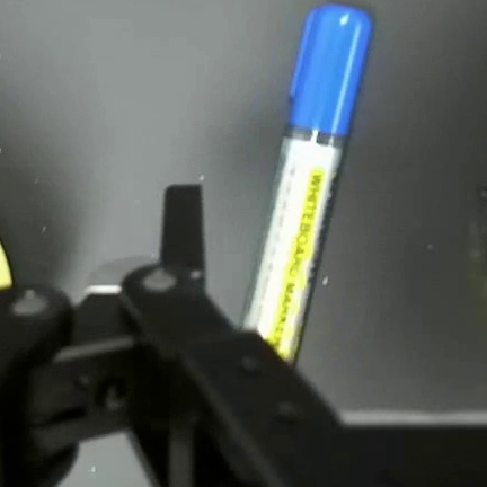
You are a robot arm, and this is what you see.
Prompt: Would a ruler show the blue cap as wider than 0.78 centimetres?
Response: Yes

